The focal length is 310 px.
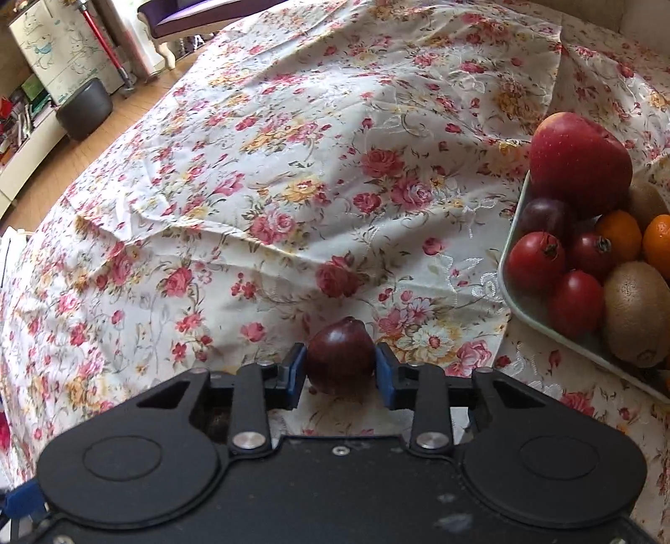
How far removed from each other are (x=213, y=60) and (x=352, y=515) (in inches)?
26.89

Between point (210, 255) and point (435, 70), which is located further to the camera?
point (435, 70)

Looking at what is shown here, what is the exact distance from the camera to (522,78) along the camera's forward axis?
0.774ft

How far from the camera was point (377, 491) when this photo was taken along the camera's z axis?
4.4 centimetres

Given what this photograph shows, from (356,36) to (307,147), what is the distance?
0.716ft

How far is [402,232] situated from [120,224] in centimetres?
25.9

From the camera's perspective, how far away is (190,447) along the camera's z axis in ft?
0.163

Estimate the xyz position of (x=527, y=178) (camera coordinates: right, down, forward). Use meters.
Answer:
(0.135, -0.071, 0.193)

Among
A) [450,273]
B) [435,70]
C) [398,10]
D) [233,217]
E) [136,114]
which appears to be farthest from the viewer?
[136,114]

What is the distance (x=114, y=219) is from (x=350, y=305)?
25.2 centimetres

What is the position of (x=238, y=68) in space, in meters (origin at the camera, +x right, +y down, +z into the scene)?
(-0.149, -0.294, 0.355)

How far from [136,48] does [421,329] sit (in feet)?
7.948

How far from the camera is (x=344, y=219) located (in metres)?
0.190

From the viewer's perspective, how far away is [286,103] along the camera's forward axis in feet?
0.863

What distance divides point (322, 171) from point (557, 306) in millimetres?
164

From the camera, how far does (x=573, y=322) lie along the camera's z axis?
0.419ft

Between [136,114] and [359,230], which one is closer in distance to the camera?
[359,230]

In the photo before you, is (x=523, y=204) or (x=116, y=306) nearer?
(x=523, y=204)

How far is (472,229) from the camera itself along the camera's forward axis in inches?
7.36

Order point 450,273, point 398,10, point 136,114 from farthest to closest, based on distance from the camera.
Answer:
point 136,114 > point 398,10 > point 450,273

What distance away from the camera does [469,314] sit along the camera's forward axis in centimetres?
16.4

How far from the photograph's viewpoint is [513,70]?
238 mm

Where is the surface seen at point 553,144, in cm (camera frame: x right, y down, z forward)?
(12.6, -7.9, 14.4)
